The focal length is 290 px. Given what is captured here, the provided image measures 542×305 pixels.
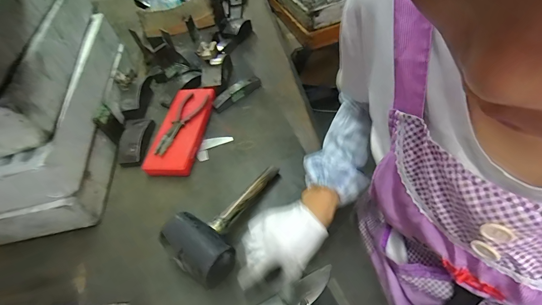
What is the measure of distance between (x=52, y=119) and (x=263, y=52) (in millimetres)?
651

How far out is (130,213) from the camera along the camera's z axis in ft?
1.89

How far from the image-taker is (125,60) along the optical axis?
831mm

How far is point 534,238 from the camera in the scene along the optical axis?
194 mm

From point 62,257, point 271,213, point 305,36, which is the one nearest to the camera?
point 271,213

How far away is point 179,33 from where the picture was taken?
3.348ft

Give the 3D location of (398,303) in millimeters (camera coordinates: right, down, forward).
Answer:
(172, 204, 389)

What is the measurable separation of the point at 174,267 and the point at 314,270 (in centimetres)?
22.9

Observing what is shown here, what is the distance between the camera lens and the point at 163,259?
0.49 meters

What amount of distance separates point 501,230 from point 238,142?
0.51 m

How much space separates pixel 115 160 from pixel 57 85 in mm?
200

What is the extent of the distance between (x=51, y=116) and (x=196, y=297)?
0.38m

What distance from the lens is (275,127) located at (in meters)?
0.67

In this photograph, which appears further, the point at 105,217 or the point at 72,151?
the point at 105,217

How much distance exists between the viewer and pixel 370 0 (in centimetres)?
24.6

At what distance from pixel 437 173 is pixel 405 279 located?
0.20m

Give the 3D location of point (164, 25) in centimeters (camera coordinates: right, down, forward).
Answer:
(-35.5, -42.1, 95.6)

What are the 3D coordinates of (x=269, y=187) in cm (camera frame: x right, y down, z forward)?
(-0.4, 6.7, 55.3)

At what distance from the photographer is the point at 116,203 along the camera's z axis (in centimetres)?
59.8

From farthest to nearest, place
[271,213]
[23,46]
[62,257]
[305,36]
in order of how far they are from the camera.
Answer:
[305,36] > [62,257] > [23,46] > [271,213]

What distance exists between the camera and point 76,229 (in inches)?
22.25

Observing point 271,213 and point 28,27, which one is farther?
point 28,27
